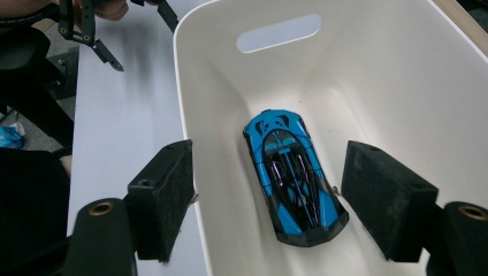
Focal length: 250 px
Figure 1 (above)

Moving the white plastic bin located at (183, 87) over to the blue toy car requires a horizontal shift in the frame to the right.
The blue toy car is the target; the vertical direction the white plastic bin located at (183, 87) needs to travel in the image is down.
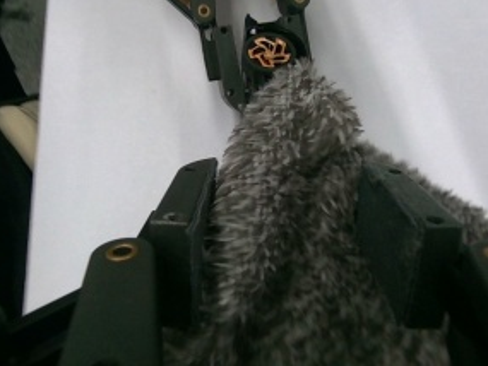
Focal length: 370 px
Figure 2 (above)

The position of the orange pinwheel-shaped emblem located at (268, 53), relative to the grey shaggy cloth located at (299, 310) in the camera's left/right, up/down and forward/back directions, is 0.4 cm to the left, 7.8 cm up and 7.2 cm forward.
